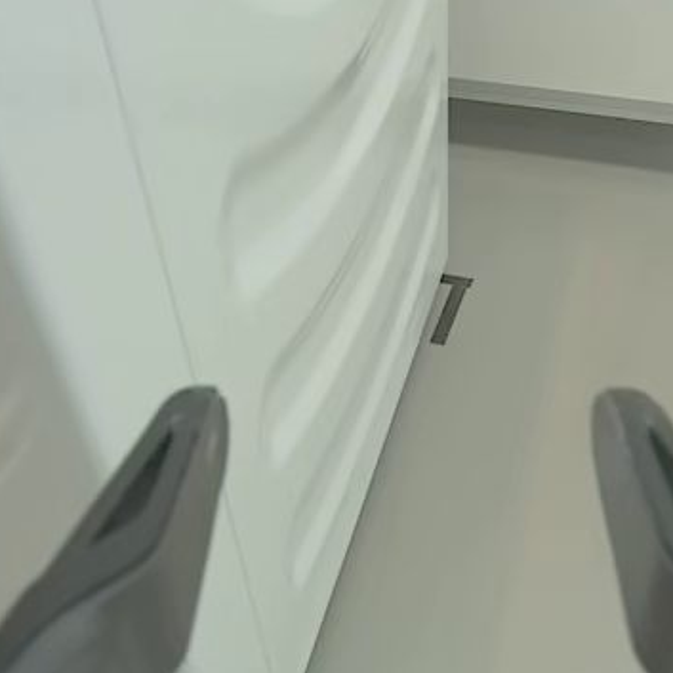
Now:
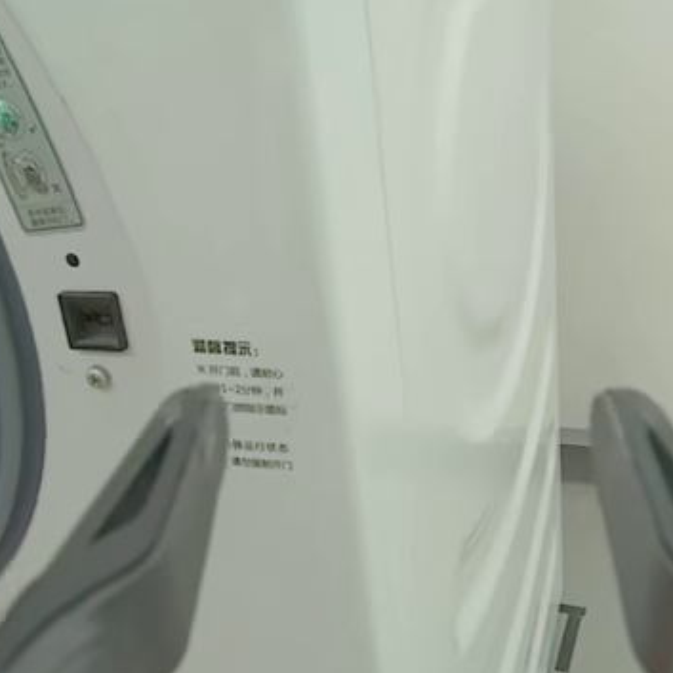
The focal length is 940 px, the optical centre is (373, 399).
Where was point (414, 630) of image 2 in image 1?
[118, 252]
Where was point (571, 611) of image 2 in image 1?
[455, 281]
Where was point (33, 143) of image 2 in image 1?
out of view
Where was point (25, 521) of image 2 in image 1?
out of view
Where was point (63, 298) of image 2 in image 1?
out of view
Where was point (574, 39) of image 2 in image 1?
out of view
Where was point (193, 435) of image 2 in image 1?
on the gripper
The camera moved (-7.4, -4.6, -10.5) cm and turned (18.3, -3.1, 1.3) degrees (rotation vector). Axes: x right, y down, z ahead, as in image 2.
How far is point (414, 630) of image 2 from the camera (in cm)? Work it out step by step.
In image 1: (118, 252)
Lens distortion: small
Corrected for the turn = (118, 252) rotated by (-18.3, 3.1, -1.3) degrees = (172, 560)
Parallax in x = 172 − 414 = -242 px
Pixels from centre = 172 − 373 = -201 px
Depth = (focal length × move right − pixels from centre × move ahead) / parallax = (940 × (-7.4) − (-201) × (-10.5)) / (-242) = (-6956 − 2110.5) / (-242) = -9066.5 / (-242) = 37.5 cm
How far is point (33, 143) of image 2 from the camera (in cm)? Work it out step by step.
In image 1: out of view, so can't triangulate
Estimated depth ≈ 30.0 cm
